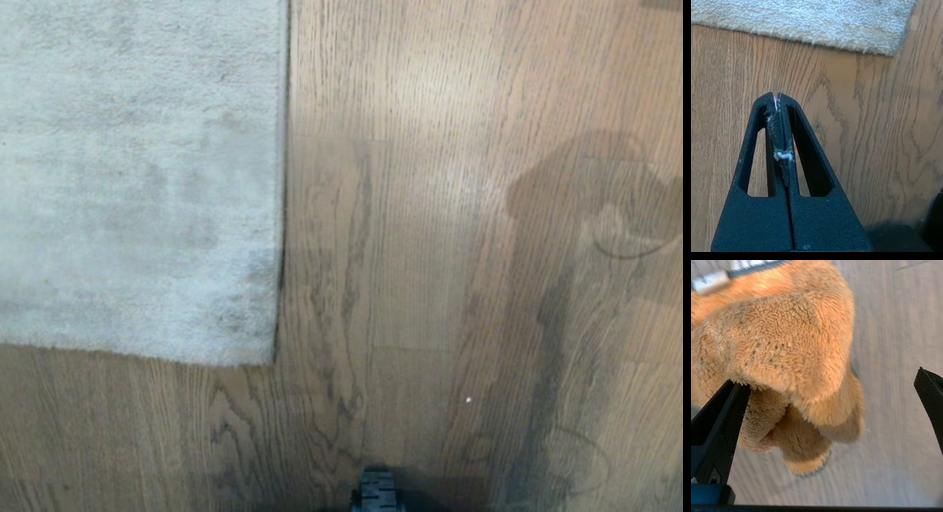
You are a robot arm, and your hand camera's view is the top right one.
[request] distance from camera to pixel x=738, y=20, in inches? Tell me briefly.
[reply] From where the picture was taken, pixel x=738, y=20 is about 15.2 inches away.
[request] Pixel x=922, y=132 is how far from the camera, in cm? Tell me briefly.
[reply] From where the picture was taken, pixel x=922, y=132 is about 52.0 centimeters away.
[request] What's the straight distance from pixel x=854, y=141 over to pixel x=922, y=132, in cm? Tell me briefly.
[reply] As the crow flies, pixel x=854, y=141 to pixel x=922, y=132 is 10.6 centimeters.
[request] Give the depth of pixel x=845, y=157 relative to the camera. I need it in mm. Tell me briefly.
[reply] Seen from the camera, pixel x=845, y=157 lies at a depth of 520 millimeters.
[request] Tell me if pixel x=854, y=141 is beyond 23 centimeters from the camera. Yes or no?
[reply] Yes
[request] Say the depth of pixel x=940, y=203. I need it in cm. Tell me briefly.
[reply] The range from the camera to pixel x=940, y=203 is 54.7 centimeters.
